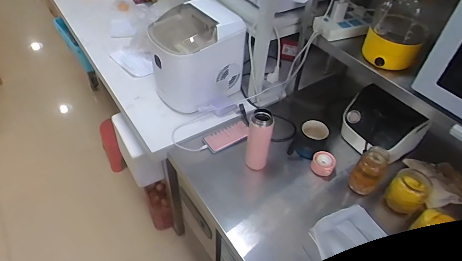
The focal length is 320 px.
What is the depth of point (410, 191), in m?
0.794
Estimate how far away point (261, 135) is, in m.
0.870
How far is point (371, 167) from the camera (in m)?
0.823
